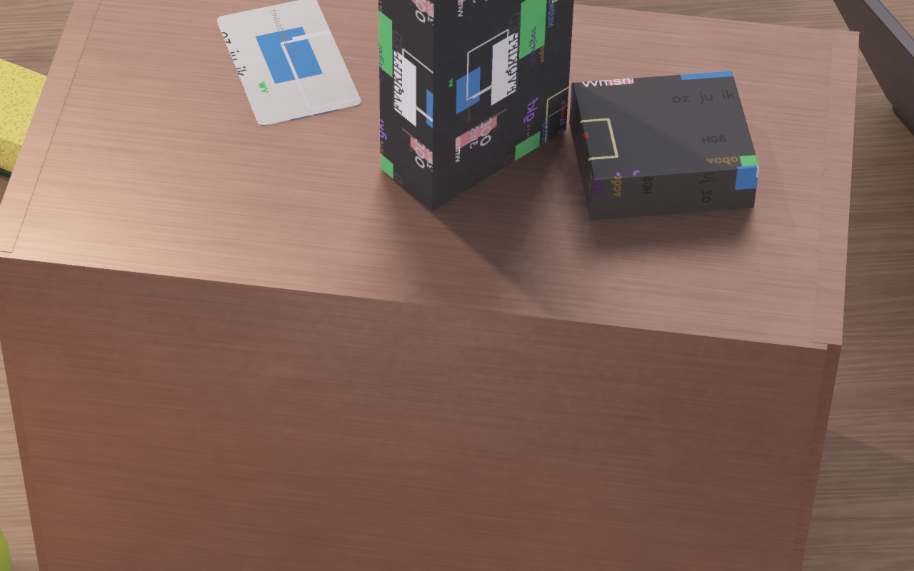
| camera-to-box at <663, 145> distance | 128 cm |
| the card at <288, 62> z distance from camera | 136 cm |
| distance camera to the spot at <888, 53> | 162 cm |
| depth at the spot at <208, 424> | 134 cm |
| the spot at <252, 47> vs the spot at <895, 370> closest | The spot at <252, 47> |
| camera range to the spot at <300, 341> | 128 cm |
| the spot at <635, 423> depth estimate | 129 cm |
